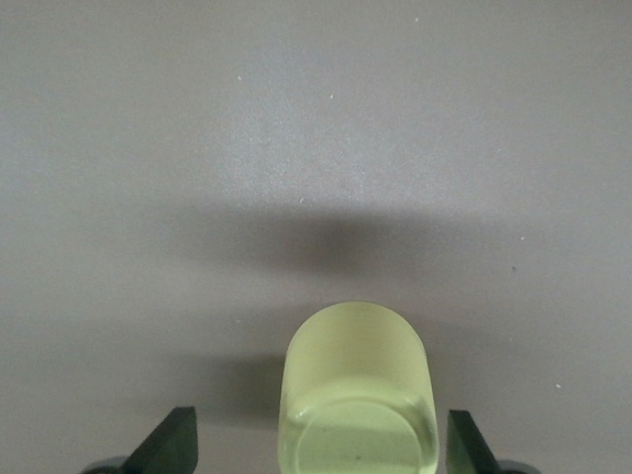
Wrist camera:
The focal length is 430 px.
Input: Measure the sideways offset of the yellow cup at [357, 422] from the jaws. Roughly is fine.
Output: Best guess: 1cm to the right.
